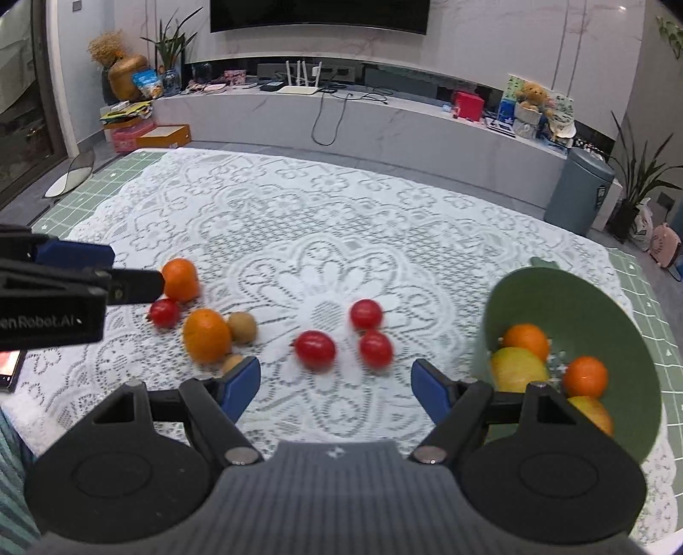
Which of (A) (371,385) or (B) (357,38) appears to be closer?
(A) (371,385)

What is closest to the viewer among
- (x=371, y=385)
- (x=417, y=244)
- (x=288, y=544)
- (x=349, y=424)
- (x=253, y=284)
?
(x=288, y=544)

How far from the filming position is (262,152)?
1559 mm

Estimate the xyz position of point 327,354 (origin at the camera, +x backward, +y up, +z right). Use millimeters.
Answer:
(-251, -53, -7)

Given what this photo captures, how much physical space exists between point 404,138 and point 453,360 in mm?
1383

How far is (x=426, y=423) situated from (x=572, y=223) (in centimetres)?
142.3

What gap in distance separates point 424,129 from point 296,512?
1.567 m

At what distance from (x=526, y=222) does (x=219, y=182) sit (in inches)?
20.22

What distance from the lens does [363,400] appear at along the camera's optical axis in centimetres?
24.5

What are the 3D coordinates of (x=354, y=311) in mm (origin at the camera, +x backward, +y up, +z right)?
(-284, -21, 16)

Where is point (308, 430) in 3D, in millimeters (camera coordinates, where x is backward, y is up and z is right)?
(-225, -108, -21)

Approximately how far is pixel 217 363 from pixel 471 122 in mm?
1518

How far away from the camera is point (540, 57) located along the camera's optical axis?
1049 millimetres

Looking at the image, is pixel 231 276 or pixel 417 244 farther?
pixel 417 244

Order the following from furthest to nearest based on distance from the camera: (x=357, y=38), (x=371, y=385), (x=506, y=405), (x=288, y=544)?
(x=357, y=38) → (x=371, y=385) → (x=506, y=405) → (x=288, y=544)

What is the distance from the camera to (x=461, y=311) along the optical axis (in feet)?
1.039

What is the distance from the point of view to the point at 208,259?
351 millimetres

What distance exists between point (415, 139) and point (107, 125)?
1963mm

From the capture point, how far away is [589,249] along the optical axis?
0.429 m

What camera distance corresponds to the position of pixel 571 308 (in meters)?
0.252

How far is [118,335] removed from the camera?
266 millimetres

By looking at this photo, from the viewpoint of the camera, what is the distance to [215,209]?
0.425 metres
